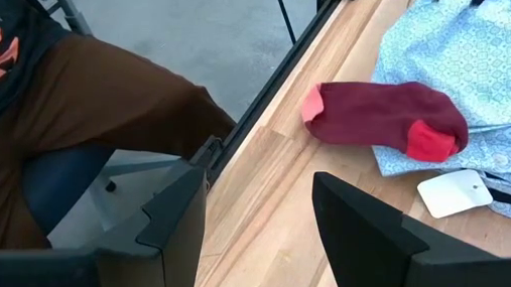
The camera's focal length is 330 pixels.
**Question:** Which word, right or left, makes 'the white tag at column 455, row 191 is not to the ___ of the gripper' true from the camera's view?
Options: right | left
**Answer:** left

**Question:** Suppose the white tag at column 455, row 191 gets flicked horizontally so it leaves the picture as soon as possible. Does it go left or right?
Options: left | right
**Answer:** right

